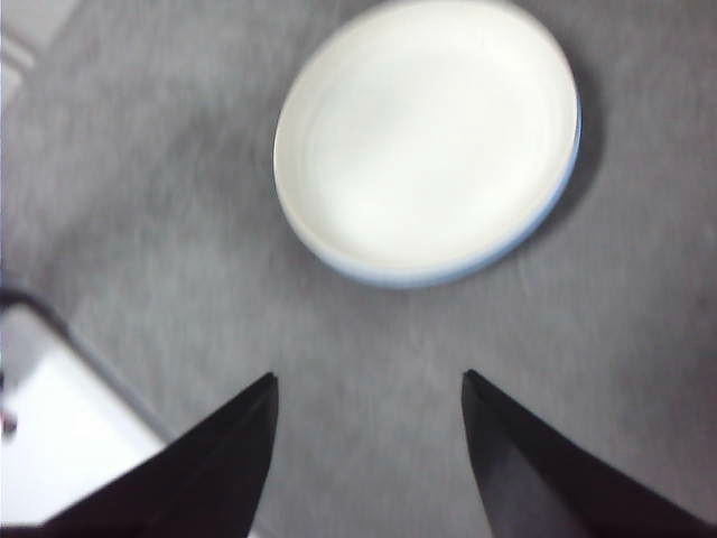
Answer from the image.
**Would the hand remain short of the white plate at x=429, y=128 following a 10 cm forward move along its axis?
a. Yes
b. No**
a

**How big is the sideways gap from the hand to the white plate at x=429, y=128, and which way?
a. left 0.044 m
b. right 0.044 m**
b

